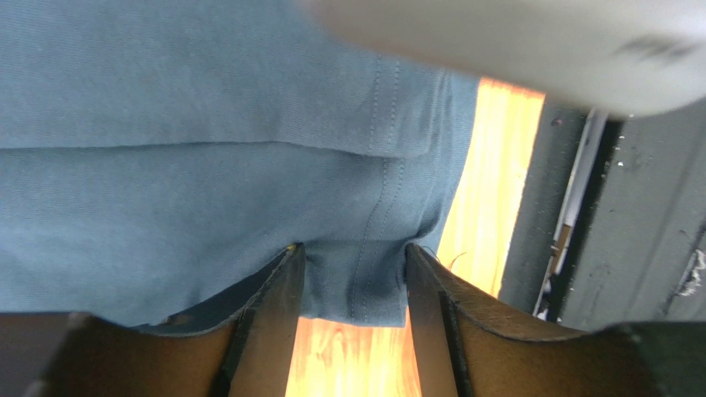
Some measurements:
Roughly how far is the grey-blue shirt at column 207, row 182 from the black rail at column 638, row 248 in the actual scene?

Approximately 206 millimeters.

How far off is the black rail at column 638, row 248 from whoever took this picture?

Approximately 180 millimeters.

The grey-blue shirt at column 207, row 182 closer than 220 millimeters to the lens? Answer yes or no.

Yes.

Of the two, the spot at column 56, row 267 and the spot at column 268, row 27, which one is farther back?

The spot at column 56, row 267.

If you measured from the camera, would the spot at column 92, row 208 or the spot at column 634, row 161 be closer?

The spot at column 92, row 208.

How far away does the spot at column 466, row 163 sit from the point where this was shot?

Approximately 149 millimeters.

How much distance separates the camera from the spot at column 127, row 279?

Approximately 143 millimeters.

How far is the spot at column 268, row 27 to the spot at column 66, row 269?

Approximately 120 millimeters.

